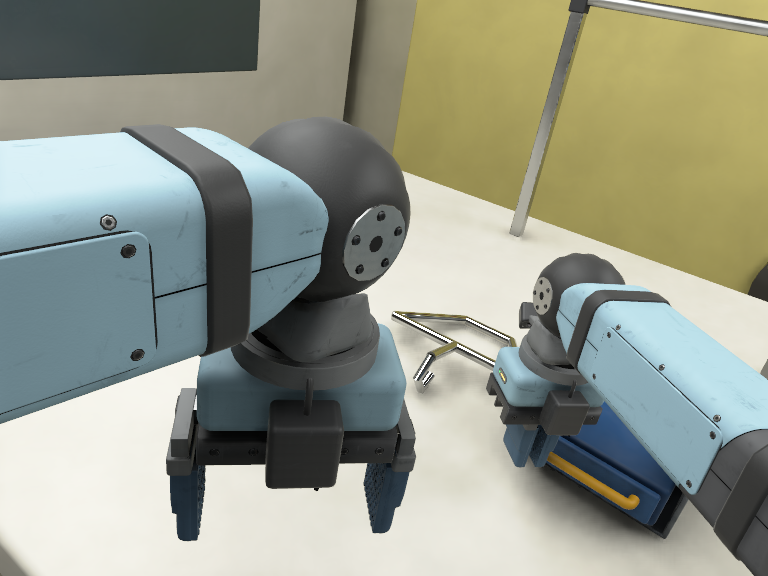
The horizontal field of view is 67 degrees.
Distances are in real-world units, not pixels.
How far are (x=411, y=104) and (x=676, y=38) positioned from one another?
0.95 meters

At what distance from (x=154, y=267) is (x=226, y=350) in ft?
0.34

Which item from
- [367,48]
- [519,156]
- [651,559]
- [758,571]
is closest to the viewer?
[758,571]

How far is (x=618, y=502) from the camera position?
0.55 metres

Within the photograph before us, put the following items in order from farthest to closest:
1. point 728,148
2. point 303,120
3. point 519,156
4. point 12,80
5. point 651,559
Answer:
point 519,156
point 728,148
point 12,80
point 651,559
point 303,120

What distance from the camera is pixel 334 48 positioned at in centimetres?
221.4

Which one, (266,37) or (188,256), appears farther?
(266,37)

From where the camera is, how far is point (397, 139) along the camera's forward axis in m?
2.37

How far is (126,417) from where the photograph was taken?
618mm

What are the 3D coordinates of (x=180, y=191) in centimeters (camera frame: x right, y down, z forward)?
(-5.9, -2.8, 16.7)

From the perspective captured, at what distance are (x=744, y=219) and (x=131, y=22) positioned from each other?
6.046ft

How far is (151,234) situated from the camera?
16.2 centimetres

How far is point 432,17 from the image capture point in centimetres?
211.5

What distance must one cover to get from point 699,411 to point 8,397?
1.070 ft

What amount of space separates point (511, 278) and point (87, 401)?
725 mm

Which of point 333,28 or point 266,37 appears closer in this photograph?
point 266,37

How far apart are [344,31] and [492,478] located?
2.01 metres

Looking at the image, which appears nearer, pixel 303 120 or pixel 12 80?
pixel 303 120

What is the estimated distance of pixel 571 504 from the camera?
0.61 metres

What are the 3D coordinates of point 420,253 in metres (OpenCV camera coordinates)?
(0.070, -0.066, 1.104)

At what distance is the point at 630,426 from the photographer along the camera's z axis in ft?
1.25

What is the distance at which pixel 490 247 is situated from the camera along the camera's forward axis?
3.879ft

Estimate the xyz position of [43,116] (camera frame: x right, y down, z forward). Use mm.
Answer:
(-852, -429, 1446)
